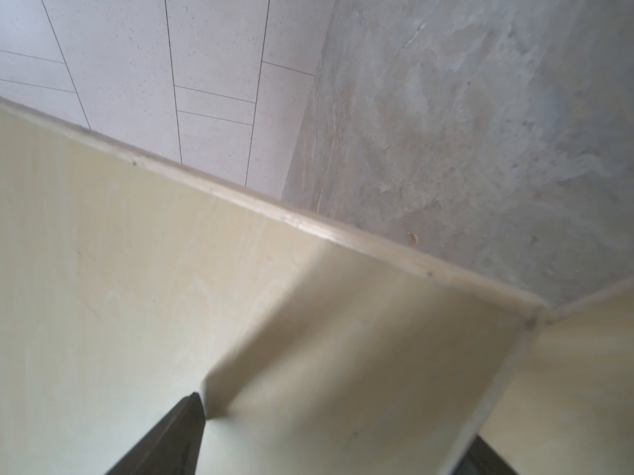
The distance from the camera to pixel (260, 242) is 2.8 inches.
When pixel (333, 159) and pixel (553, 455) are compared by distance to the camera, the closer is pixel (553, 455).
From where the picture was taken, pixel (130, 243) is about 3.3 inches away.
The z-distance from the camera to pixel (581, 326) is 3.8 inches.
